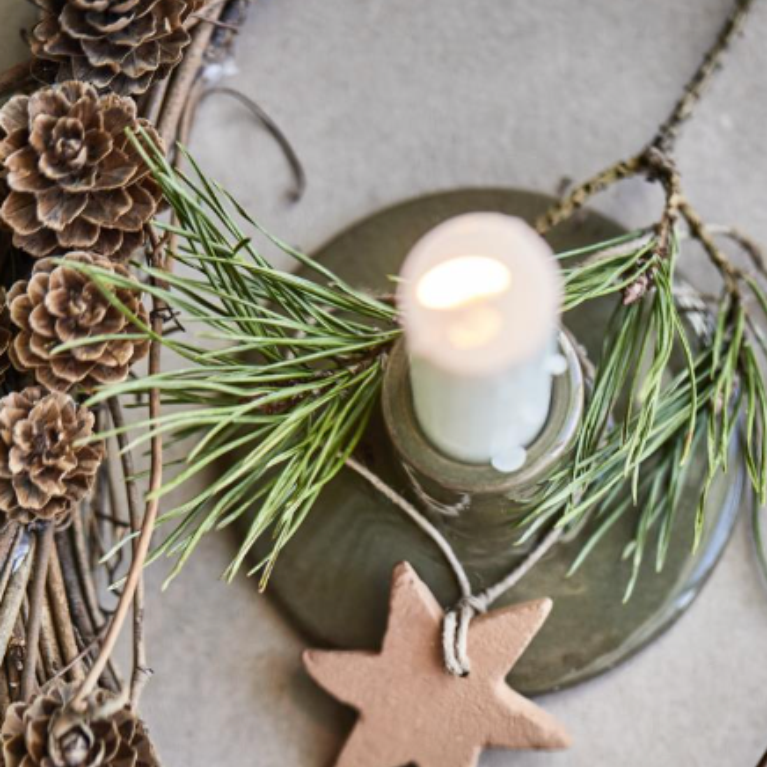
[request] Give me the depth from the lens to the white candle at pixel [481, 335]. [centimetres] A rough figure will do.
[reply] 31 centimetres
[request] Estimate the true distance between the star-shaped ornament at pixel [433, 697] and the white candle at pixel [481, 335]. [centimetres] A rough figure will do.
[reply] 11 centimetres
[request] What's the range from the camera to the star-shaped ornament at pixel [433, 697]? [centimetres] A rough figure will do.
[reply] 39 centimetres
